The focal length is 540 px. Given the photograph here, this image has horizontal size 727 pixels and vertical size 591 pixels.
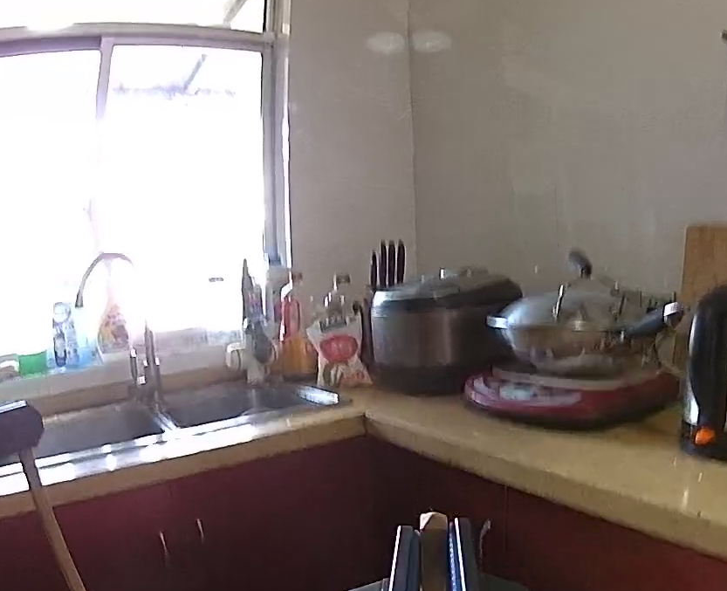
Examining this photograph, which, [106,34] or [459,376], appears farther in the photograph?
[106,34]

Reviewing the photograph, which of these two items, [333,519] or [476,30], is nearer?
[333,519]

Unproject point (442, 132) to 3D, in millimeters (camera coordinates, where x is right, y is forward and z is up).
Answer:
(238, 1650, 530)

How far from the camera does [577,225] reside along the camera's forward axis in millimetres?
1228

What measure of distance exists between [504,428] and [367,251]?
975 mm

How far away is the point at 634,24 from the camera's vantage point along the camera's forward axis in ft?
3.415

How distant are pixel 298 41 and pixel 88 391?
1.196 m

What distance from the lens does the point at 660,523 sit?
464mm

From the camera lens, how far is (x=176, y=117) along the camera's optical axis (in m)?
1.506

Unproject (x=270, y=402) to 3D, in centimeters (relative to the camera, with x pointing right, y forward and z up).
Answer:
(-20.9, 116.9, -23.2)

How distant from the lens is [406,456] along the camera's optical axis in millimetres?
886

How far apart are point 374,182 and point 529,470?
124.8 centimetres

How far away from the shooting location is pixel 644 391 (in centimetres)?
79.1

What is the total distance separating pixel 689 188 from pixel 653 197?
92 millimetres

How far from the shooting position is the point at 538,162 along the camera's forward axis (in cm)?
132.7

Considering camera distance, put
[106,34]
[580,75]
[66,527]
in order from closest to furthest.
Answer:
1. [66,527]
2. [580,75]
3. [106,34]

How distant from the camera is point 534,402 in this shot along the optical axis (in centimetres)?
78.6

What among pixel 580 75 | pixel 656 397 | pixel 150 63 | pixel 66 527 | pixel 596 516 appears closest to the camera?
pixel 596 516

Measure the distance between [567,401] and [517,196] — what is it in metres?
0.778

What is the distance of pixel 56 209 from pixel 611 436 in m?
1.442

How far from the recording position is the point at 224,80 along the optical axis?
159.0 cm

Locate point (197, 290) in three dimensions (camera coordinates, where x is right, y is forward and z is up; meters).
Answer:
(-0.478, 1.500, 0.029)
